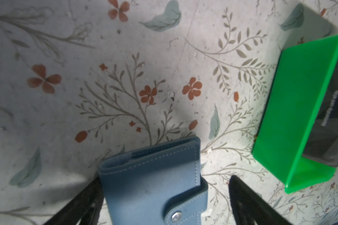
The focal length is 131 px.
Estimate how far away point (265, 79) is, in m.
0.129
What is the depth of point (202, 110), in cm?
11.3
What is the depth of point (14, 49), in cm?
6.4
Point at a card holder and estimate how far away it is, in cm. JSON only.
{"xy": [151, 183], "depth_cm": 9.4}
